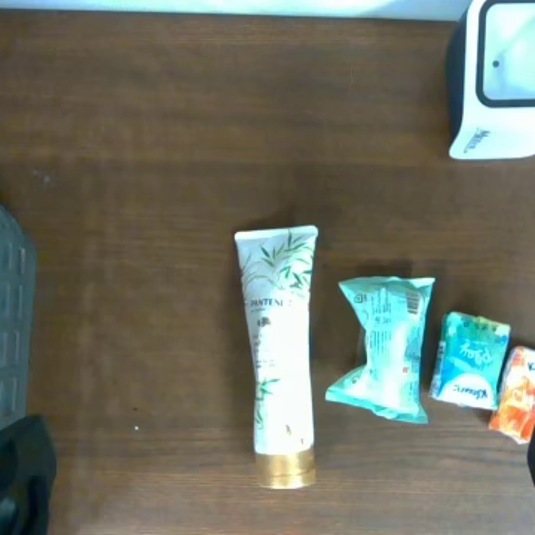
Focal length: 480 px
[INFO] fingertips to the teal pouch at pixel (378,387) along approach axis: 23.3 centimeters
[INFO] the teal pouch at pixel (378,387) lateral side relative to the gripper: right
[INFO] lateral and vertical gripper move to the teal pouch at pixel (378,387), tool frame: 6.6 centimeters right and 18.2 centimeters down
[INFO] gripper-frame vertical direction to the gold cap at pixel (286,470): down
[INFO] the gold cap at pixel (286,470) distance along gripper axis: 19.8 centimeters
